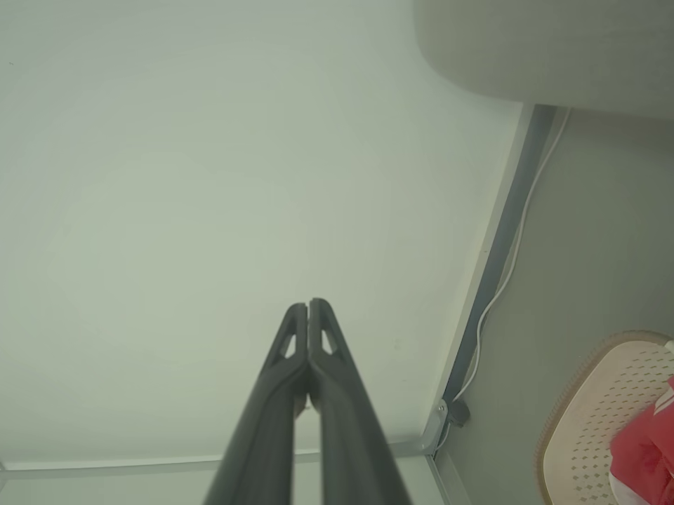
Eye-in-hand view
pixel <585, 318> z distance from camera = 0.60 m
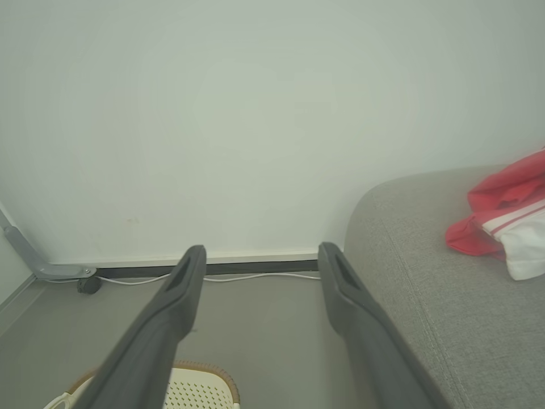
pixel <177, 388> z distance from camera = 0.46 m
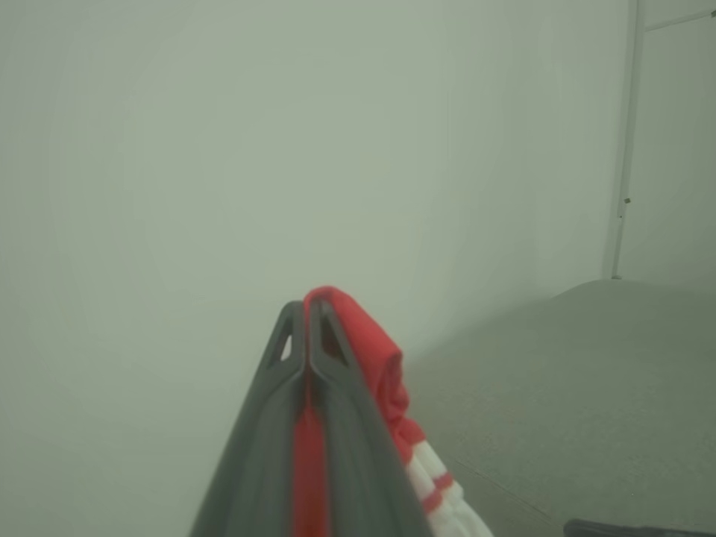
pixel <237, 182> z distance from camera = 0.54 m
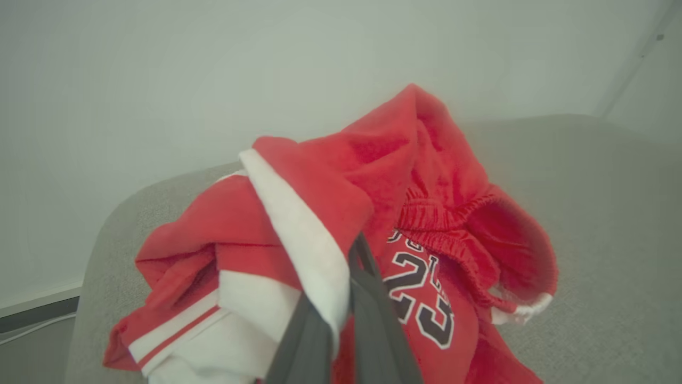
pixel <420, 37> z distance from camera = 0.48 m
